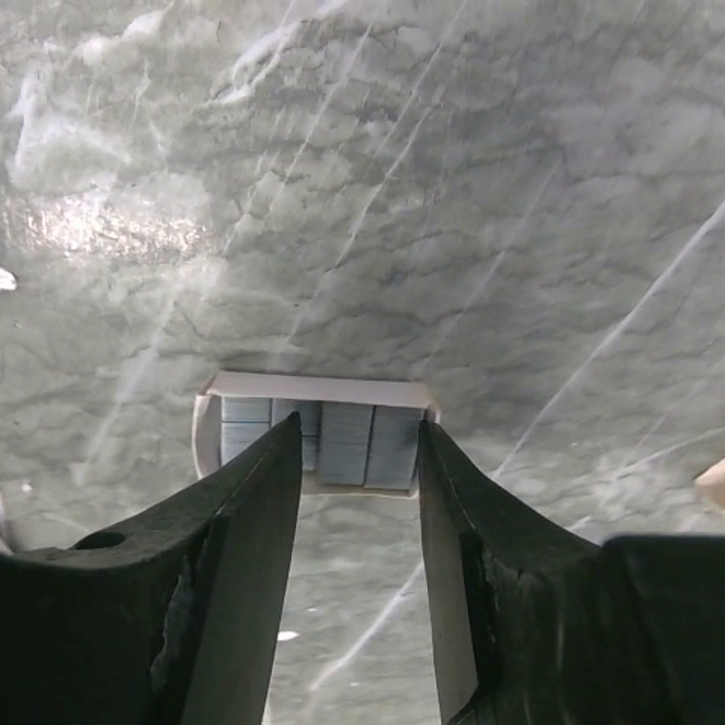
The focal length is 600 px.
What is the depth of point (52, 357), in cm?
14.6
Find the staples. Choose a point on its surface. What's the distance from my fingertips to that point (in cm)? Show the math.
Where the fingertips would meet: pixel (356, 433), depth ≈ 14.9 cm
Staples: pixel (337, 441), depth ≈ 16.0 cm
Ahead = object depth - fingertip depth = 16.0 - 14.9 = 1.1 cm
Right of the fingertips ≈ -0.6 cm
Down from the fingertips ≈ 0.4 cm
Distance = √(ahead² + right² + down²) = √(1.1² + (-0.6)² + 0.4²) = 1.3 cm
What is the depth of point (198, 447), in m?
0.158
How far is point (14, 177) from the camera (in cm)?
12.6
